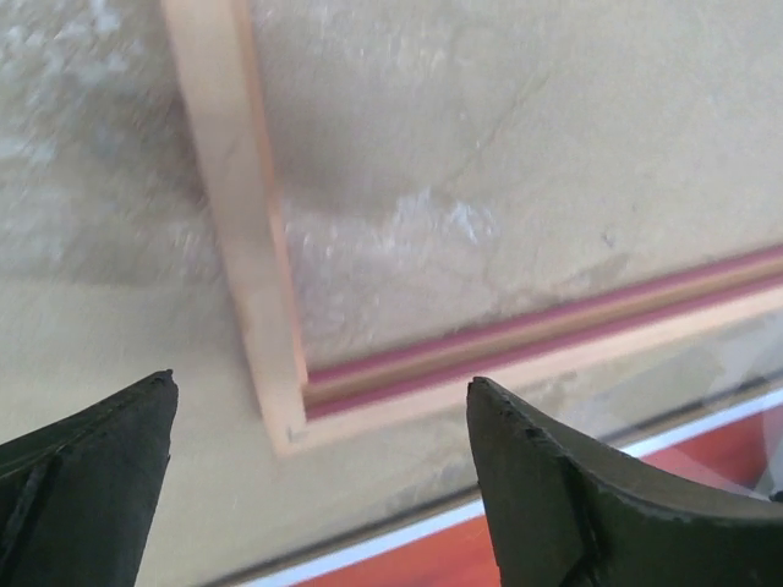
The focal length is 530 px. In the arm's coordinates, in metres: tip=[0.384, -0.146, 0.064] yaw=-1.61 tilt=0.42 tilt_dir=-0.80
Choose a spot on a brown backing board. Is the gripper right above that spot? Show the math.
Brown backing board: at (366, 394)
Spot straight below the gripper: (287, 300)
Offset right in the image: about 0.029 m
Offset up in the image: about -0.045 m
Image right, in the arm's axes = (cos(yaw), sin(yaw)) = (cos(-1.61), sin(-1.61)) = (-0.039, -0.999)
Image up, in the arm's axes = (-sin(yaw), cos(yaw)) = (0.999, -0.039)
Move = offset right * image right + offset up * image up = 0.029 * (-0.039, -0.999) + (-0.045) * (0.999, -0.039) = (-0.046, -0.027) m
Target = tip + move = (0.384, -0.146) + (-0.046, -0.027) = (0.338, -0.173) m
Distance to move = sqrt((-0.046)^2 + (-0.027)^2) = 0.053 m
Lined up (within 0.02 m)? 0.053 >= 0.02, so no
